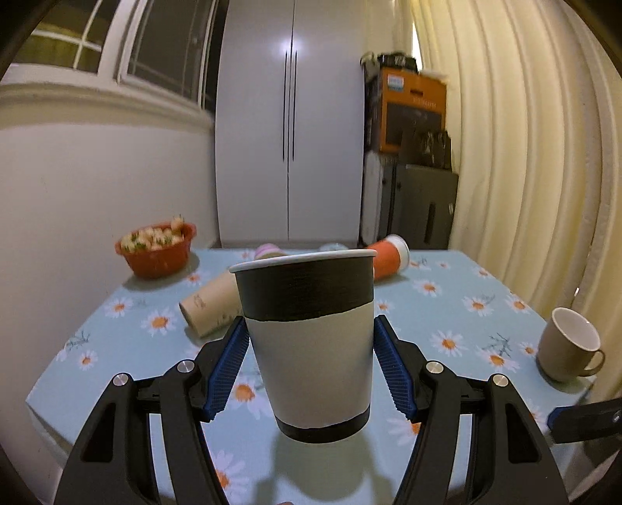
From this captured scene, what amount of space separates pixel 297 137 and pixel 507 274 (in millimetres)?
1413

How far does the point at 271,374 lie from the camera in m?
0.10

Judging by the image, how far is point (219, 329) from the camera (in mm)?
285

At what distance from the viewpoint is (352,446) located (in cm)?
15.3

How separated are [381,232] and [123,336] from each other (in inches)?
53.21

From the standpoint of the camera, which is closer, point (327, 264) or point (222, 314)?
point (327, 264)

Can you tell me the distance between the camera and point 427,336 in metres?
0.28

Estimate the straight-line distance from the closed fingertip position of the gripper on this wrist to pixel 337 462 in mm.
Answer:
127

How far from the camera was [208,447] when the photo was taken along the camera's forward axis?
0.14 meters

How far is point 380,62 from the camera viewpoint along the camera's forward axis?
3.336 ft

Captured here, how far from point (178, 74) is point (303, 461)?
4.949 ft

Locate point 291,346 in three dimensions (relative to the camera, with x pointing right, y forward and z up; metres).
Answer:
(-0.008, 0.089, -0.033)

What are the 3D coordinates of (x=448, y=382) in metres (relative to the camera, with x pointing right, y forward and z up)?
(0.047, 0.065, -0.042)

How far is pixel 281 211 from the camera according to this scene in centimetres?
159.9

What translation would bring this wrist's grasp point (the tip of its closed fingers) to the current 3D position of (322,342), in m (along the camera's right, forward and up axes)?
(0.004, -0.043, 0.004)

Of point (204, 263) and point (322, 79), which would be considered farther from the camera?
point (322, 79)

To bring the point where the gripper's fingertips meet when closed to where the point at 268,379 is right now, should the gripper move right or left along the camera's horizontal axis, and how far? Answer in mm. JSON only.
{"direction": "left", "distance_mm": 19}

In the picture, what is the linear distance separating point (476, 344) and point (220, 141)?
1.67 m

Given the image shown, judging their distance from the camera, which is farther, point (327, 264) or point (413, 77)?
point (413, 77)

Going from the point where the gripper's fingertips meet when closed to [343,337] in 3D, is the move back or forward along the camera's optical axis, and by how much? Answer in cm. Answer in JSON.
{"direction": "back", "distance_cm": 4.0}

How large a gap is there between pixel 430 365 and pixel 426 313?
0.944 ft

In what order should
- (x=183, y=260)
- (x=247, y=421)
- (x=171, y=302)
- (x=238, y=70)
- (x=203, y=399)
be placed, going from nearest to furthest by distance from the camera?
(x=203, y=399) < (x=247, y=421) < (x=171, y=302) < (x=183, y=260) < (x=238, y=70)

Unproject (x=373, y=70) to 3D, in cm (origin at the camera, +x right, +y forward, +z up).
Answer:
(37.9, 110.4, 116.9)

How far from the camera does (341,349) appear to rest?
90mm

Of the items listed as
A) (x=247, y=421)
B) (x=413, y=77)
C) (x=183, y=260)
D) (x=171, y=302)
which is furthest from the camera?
(x=413, y=77)

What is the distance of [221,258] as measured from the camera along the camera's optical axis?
496 mm

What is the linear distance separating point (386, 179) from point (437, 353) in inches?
46.38
